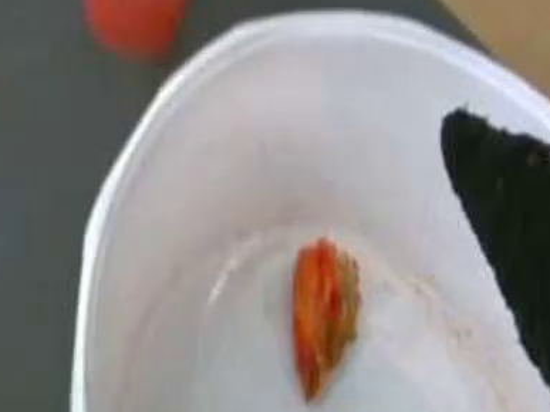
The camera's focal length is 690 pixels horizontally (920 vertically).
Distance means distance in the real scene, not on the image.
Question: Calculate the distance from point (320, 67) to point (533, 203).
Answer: 18.7 cm

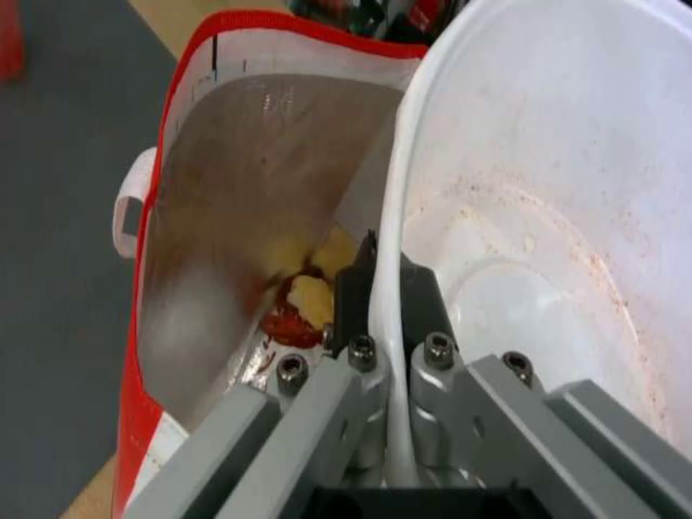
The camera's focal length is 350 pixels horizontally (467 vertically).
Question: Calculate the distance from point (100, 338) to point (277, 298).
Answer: 17.8 cm

